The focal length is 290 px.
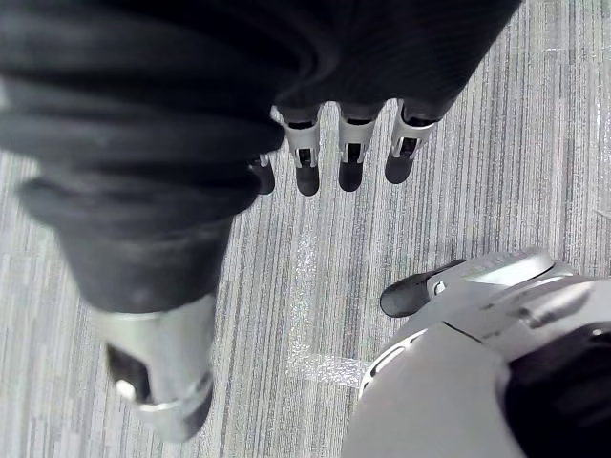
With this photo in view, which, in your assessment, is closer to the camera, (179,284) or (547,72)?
(179,284)

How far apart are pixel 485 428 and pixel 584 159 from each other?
667 millimetres

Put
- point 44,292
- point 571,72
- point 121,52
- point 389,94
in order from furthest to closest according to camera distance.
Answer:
point 44,292 → point 571,72 → point 389,94 → point 121,52

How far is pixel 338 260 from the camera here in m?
0.584

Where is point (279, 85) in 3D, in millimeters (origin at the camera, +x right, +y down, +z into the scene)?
(-4, -35, 65)

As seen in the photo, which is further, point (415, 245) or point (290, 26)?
point (415, 245)

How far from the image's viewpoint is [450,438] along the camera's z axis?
2.64 inches

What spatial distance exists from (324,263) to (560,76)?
559 millimetres

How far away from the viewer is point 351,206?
23.06 inches

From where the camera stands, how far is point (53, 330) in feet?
2.422

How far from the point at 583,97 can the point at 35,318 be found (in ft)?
4.296

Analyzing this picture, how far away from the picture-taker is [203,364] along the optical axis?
0.232 ft

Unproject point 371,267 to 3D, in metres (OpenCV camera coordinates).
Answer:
(0.148, 0.054, 0.565)

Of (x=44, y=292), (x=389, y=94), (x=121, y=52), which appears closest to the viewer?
(x=121, y=52)

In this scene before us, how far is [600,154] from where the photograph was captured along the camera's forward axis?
49.8cm

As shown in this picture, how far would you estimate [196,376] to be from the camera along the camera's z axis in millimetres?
69

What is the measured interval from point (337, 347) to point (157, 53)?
23.04 inches

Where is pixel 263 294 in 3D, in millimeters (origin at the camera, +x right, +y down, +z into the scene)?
(-69, 116, 617)

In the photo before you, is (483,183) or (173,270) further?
(483,183)

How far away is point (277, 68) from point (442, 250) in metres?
0.554

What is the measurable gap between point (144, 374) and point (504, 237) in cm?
61.3

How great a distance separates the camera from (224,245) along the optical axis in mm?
69

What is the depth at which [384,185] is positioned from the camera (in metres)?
0.574
